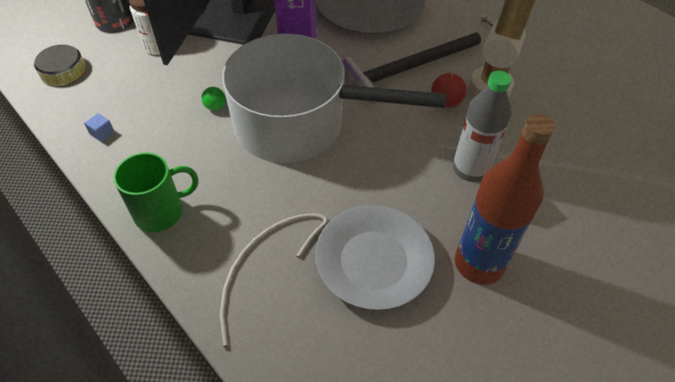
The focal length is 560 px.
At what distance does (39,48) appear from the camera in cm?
111.9

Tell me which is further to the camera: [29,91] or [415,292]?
[29,91]

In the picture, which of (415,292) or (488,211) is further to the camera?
(415,292)

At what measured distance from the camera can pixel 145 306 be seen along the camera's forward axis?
1.439 metres

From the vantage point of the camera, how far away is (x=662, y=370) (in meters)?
0.748

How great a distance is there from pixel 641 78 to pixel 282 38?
2.279ft

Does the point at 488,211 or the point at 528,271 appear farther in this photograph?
the point at 528,271

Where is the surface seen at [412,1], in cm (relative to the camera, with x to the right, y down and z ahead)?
(16.2, -40.8, 120.6)

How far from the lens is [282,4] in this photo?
3.178 ft

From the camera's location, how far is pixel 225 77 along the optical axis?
0.926 metres

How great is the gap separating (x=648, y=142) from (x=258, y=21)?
0.779 meters

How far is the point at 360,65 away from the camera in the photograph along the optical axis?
1.100 meters

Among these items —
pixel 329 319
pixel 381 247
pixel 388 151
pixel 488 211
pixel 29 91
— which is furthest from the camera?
pixel 29 91

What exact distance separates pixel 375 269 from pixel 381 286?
30mm

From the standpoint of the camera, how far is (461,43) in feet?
3.635

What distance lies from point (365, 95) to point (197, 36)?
0.451 metres

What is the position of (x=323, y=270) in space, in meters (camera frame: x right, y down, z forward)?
(-0.020, 0.116, 0.810)

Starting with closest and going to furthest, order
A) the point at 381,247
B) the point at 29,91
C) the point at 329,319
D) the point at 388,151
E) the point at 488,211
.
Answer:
the point at 488,211 → the point at 329,319 → the point at 381,247 → the point at 388,151 → the point at 29,91

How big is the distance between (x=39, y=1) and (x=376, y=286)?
0.975 meters

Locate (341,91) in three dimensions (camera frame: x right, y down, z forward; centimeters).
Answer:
(0.7, -16.0, 89.7)

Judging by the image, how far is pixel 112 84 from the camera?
1060 mm

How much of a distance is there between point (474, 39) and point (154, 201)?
69.5 cm

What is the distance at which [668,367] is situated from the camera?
2.463 feet
